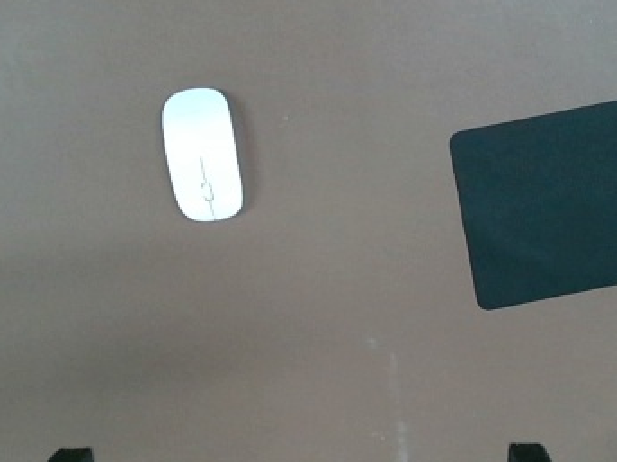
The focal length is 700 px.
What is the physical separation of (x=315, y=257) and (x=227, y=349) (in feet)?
0.38

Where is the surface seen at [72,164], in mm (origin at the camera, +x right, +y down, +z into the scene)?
(-201, -58, 606)

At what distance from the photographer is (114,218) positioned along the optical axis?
0.61 meters

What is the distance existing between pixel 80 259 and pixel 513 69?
1.342ft

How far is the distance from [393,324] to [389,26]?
0.26 meters

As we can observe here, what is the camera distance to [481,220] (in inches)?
23.74

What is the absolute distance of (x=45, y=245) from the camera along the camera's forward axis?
0.62 metres

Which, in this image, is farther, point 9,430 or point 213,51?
point 9,430

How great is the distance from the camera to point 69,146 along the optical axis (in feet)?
1.98

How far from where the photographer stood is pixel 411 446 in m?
0.65

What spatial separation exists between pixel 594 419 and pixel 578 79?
1.018ft

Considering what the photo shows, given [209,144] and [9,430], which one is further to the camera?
[9,430]

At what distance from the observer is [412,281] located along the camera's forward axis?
0.62 meters

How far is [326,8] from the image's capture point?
0.57m

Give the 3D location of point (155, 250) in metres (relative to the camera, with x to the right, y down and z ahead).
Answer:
(-0.132, 0.016, 0.619)

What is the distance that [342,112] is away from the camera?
589mm

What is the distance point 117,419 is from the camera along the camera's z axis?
65.1 centimetres

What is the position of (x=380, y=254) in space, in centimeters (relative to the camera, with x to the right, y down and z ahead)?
(6.4, 2.0, 61.2)

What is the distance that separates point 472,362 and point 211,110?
0.32m

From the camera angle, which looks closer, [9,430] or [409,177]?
[409,177]

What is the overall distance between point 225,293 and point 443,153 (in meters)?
0.23
